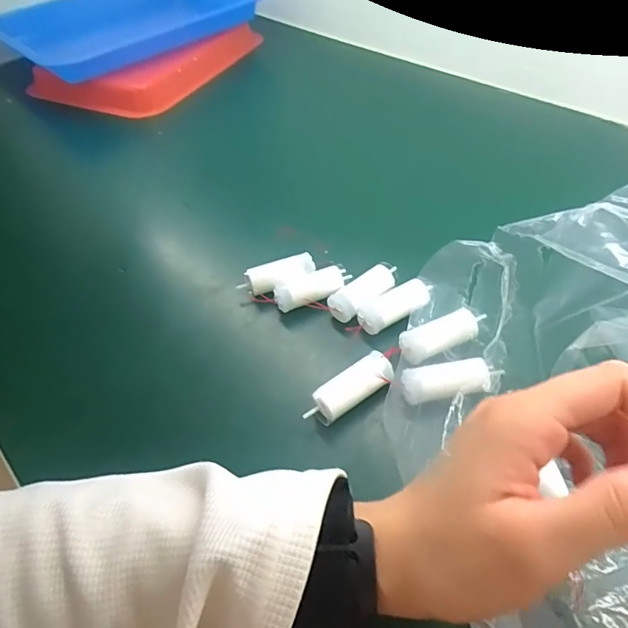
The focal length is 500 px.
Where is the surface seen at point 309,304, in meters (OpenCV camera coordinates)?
(-0.003, -0.007, 0.353)

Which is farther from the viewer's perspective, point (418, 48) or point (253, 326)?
point (418, 48)

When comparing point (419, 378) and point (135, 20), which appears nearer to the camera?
point (419, 378)

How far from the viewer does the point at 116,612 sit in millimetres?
191

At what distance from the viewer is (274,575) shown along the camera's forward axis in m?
0.17

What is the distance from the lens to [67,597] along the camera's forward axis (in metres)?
0.19

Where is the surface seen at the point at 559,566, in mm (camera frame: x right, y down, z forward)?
(72, 74, 148)

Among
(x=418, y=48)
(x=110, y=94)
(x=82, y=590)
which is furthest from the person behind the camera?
(x=418, y=48)

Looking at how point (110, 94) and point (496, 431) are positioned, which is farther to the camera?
point (110, 94)

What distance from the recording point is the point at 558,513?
149 millimetres

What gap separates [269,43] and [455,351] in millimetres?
609

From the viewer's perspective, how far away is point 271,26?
743 millimetres

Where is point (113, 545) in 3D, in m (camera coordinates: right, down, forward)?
(-0.078, 0.090, 0.196)

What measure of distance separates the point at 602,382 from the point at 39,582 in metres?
0.22

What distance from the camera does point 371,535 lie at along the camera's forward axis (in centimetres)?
18.2

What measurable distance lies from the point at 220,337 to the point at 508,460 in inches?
8.84

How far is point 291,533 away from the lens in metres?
0.17

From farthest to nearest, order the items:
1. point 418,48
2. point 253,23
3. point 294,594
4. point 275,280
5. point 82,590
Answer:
point 418,48, point 253,23, point 275,280, point 82,590, point 294,594

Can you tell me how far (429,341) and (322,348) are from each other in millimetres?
73

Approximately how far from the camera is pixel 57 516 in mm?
206

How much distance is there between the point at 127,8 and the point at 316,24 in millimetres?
350

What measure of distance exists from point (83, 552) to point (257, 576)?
74 mm

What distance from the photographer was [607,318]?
0.844 ft
